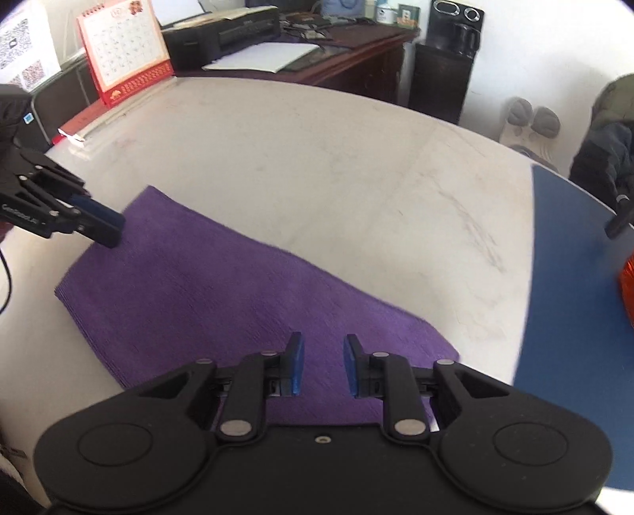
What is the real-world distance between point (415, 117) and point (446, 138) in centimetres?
6.4

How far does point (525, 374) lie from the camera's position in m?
0.173

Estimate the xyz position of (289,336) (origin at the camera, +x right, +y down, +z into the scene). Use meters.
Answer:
(-0.021, 0.041, 0.187)

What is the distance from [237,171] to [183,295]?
0.525 ft

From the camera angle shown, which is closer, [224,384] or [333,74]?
[224,384]

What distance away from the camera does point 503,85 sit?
1.215 metres

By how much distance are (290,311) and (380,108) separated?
0.349m

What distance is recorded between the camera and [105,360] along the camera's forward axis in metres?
0.172

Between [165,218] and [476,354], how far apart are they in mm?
295

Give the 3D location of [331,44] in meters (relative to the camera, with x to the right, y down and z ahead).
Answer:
(0.032, -0.736, 0.733)

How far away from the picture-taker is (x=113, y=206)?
279mm

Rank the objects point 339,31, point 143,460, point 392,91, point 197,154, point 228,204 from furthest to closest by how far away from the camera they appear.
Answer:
point 392,91
point 339,31
point 197,154
point 228,204
point 143,460

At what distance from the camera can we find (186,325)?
19.0 centimetres

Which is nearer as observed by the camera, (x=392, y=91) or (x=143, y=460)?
(x=143, y=460)

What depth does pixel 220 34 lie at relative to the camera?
23.30 inches

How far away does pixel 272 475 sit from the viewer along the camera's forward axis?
0.137 ft

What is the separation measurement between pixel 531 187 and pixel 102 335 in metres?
0.481

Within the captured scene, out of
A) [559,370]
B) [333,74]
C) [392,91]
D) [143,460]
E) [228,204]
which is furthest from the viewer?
[392,91]

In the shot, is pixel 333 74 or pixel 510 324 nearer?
pixel 510 324

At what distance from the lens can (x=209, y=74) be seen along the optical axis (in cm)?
58.1

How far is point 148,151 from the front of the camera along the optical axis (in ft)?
1.127

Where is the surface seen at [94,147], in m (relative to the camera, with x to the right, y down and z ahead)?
(-0.418, -0.231, 0.384)

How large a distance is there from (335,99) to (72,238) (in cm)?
41.9
